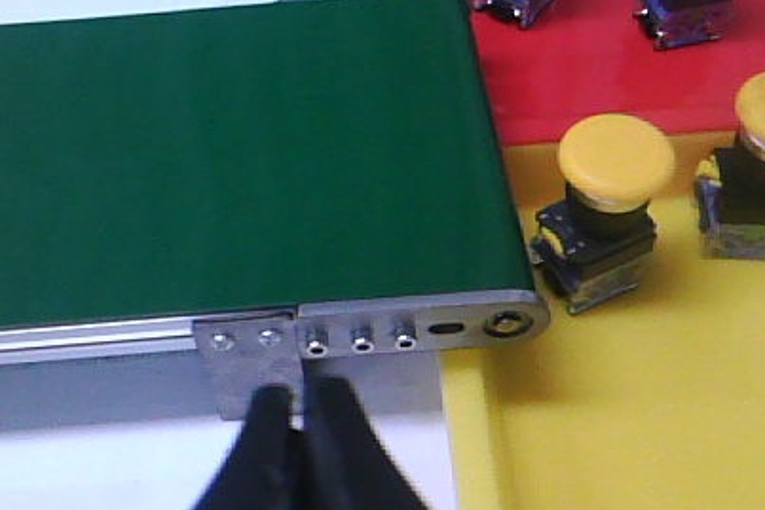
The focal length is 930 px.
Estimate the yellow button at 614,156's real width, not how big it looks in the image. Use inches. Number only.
1.4

